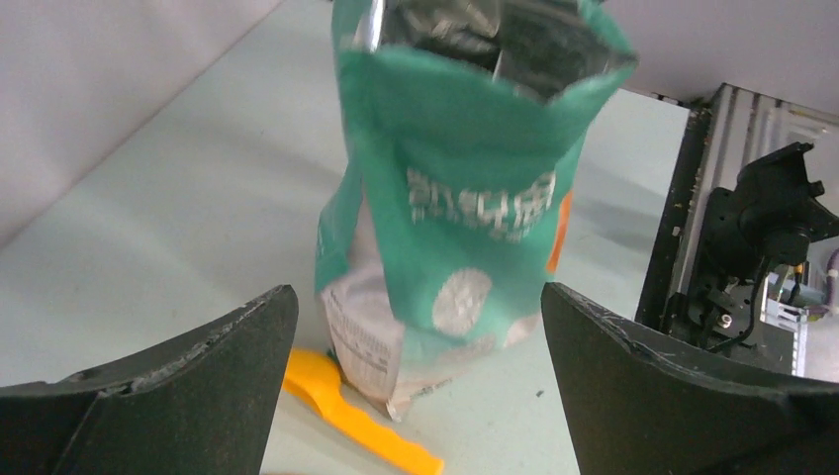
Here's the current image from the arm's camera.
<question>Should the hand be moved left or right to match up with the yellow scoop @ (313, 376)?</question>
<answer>Left, judging by the image.</answer>
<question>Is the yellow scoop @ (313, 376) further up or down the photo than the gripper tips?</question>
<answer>The yellow scoop @ (313, 376) is further down in the photo.</answer>
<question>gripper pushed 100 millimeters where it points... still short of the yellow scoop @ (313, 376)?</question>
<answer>No</answer>
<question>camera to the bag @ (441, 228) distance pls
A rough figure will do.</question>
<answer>About 181 millimeters.</answer>
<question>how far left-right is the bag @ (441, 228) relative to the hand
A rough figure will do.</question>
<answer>Roughly 10 millimeters to the right for the bag @ (441, 228).</answer>
